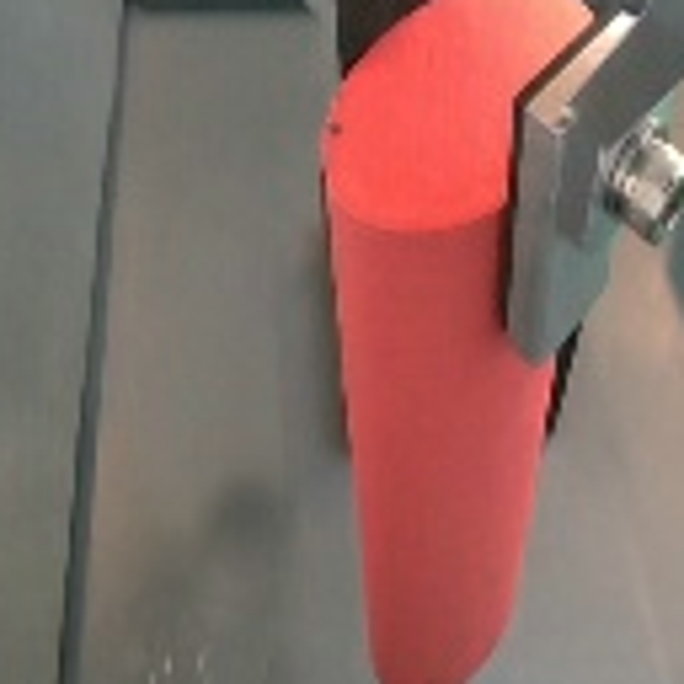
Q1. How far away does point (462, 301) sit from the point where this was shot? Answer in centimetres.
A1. About 12.9 centimetres.

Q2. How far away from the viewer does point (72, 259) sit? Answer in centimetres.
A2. 43.6 centimetres from the camera.

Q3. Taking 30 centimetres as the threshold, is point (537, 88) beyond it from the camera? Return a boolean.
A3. False

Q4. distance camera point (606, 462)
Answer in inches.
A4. Its depth is about 15.7 inches.

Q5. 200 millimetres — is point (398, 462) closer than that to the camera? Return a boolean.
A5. True

